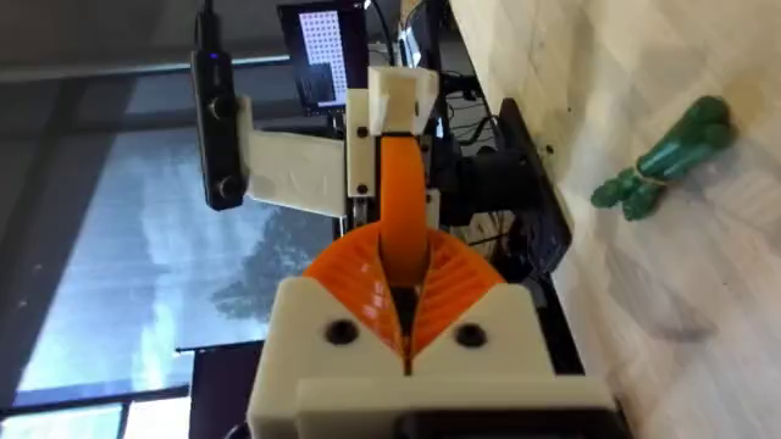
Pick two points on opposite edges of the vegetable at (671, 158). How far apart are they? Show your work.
Physical span ≈ 8.7 cm
Edge pixels: (619, 205), (729, 108)
Apparent span = √((729 − 619)² + (205 − 108)²) = 147 px
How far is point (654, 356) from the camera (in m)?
0.303
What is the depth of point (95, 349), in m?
2.163
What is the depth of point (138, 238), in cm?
245.3
